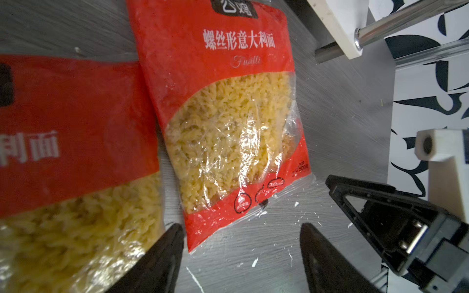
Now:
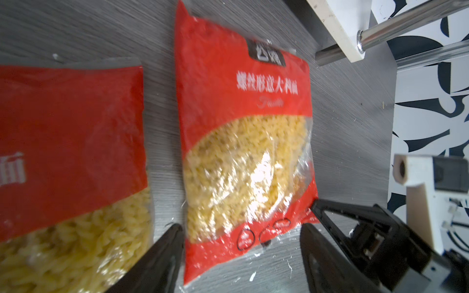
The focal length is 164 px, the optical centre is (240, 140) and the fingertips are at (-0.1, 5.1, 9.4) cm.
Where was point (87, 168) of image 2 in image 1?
[107, 149]
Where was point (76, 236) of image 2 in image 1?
[100, 208]
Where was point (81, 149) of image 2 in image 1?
[102, 131]
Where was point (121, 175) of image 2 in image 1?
[136, 158]
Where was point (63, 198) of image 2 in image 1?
[89, 173]
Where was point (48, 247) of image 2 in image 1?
[77, 216]
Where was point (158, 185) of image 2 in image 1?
[168, 171]
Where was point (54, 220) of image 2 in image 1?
[82, 192]
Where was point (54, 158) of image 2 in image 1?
[80, 138]
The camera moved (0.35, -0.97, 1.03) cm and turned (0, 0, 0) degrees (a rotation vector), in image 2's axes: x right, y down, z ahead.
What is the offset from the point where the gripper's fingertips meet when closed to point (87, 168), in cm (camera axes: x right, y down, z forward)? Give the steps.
In image 1: (107, 149)
Lens distortion: small
Corrected for the turn = (107, 149) rotated by (0, 0, 0) degrees = (107, 149)
Parallax in x = 107 - 87 = 20 px
Pixels from centre = 107 - 240 = -133 px
Depth = (focal length * move right - pixels from centre * move ahead) / parallax = (164 * 0.35 - (-133) * 1.03) / 20 = (57.4 - (-136.99)) / 20 = 194.39 / 20 = 9.7 cm
Right of the camera = (x - centre x) * depth / focal length = (87 - 240) * 9.7 / 164 = -9.0 cm
Down from the camera = (y - centre y) * depth / focal length = (168 - 140) * 9.7 / 164 = 1.7 cm
From the fingertips = (right, down, depth) - fingertips = (-9.0, 1.7, 9.7) - (-0.1, 5.1, 9.4) = (-8.9, -3.4, 0.3) cm
Between the fingers? no
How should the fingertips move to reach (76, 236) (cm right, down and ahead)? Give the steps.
In image 1: (100, 208)
Lens distortion: small
Corrected for the turn = (100, 208) rotated by (0, 0, 0) degrees = (100, 208)
Parallax in y = 208 - 236 = -28 px
Pixels from centre = 208 - 140 = 68 px
Depth = (focal length * move down - pixels from centre * move ahead) / parallax = (164 * (-0.97) - 68 * 1.03) / (-28) = (-159.08 - 70.04) / (-28) = -229.12 / (-28) = 8.2 cm
Right of the camera: about -8.2 cm
Down from the camera: about 4.5 cm
From the fingertips = (right, down, depth) - fingertips = (-8.2, 4.5, 8.2) - (-0.1, 5.1, 9.4) = (-8.1, -0.6, -1.2) cm
Between the fingers? no
